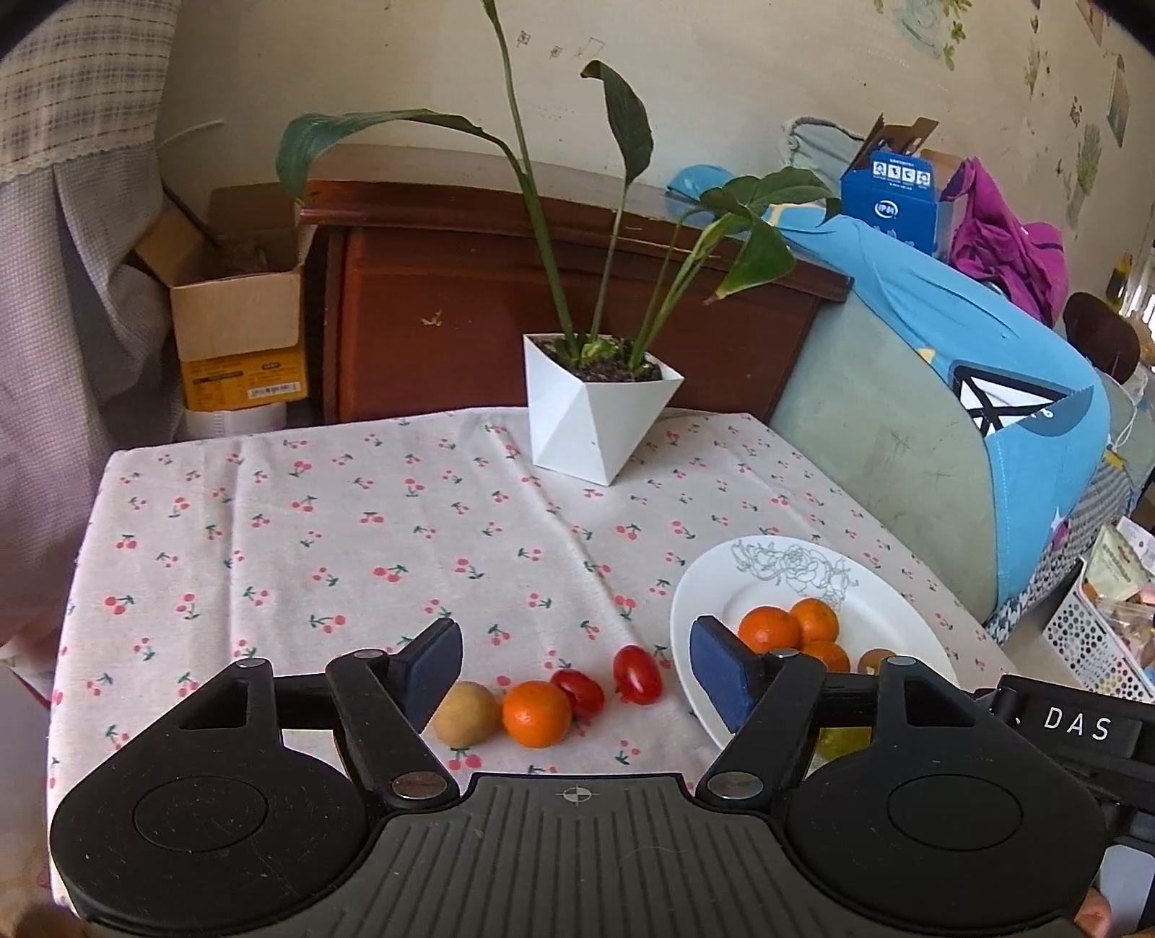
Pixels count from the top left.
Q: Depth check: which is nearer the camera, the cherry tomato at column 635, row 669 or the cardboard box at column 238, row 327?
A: The cherry tomato.
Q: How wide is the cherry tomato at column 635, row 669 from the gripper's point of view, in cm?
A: 2.1 cm.
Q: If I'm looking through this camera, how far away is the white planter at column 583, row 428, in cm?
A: 34.7 cm.
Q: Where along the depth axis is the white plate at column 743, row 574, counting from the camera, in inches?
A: 12.6 in.
